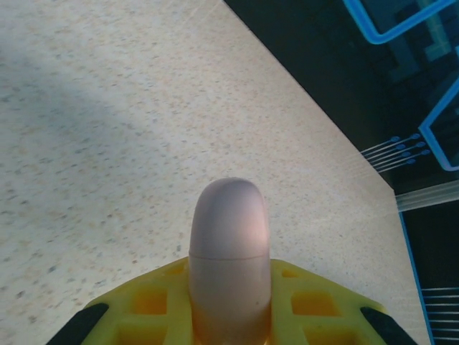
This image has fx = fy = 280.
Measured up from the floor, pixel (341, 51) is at 9.8 cm.
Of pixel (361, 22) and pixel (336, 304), pixel (361, 22) is lower.
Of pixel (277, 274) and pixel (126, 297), pixel (126, 297) is lower.
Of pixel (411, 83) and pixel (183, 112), pixel (183, 112) is lower.
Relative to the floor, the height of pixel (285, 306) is 16.1 cm.
